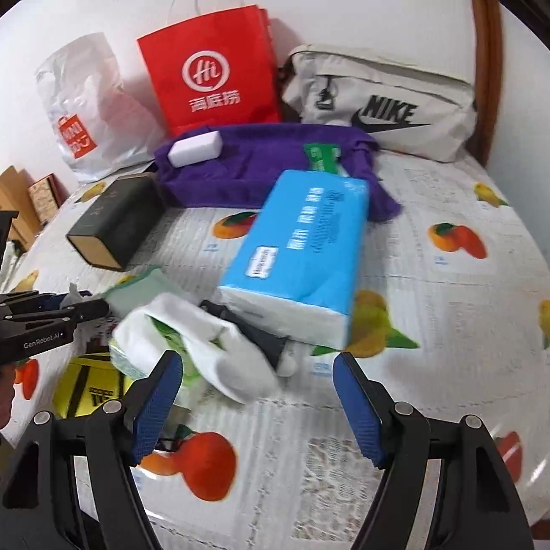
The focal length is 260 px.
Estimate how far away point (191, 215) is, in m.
0.32
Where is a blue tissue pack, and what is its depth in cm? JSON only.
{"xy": [289, 281], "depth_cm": 16.5}
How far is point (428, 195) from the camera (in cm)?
28.4
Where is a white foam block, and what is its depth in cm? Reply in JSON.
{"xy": [202, 147], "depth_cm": 36.6}
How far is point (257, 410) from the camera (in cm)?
17.2
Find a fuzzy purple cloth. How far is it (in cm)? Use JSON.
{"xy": [221, 182], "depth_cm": 29.3}
